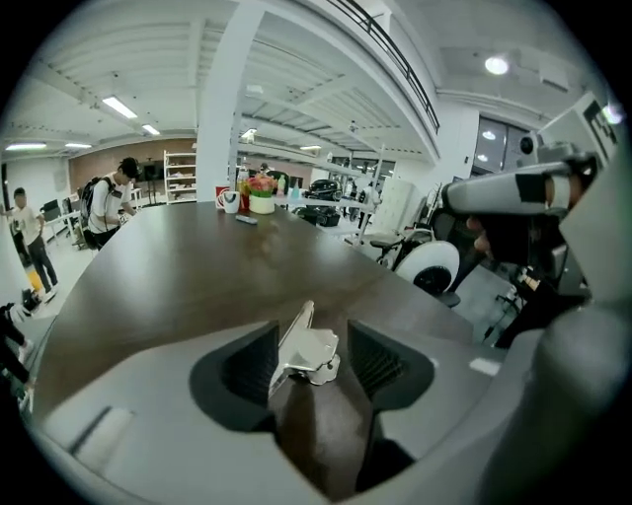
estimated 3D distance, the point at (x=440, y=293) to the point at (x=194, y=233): 1.03 meters
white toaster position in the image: not in this picture
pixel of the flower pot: (x=262, y=204)
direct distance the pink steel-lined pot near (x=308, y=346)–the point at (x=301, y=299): pink steel-lined pot not visible
